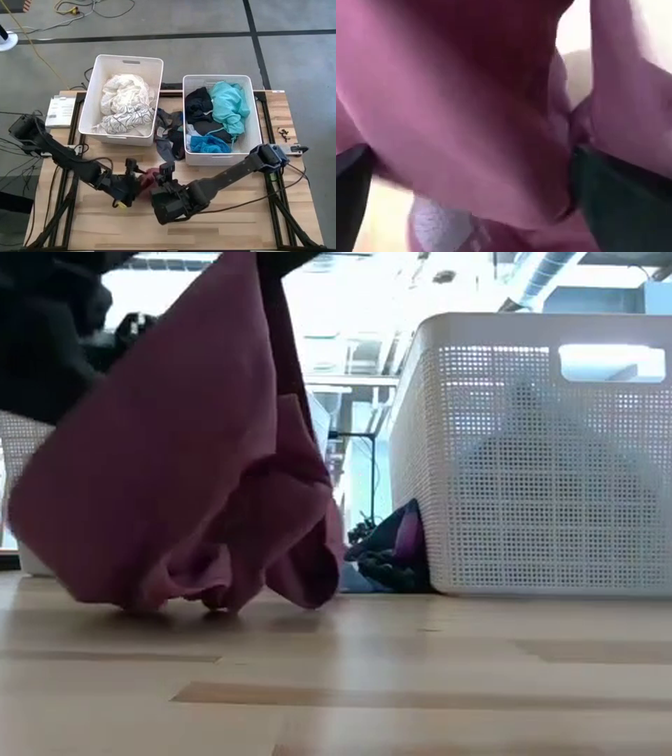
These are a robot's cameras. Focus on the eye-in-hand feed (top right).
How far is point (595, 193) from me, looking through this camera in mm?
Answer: 99 millimeters
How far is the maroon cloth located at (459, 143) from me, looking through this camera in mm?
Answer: 99 millimeters
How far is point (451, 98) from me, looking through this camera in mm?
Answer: 92 millimeters
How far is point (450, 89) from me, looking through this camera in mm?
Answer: 91 millimeters
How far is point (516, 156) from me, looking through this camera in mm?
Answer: 103 millimeters
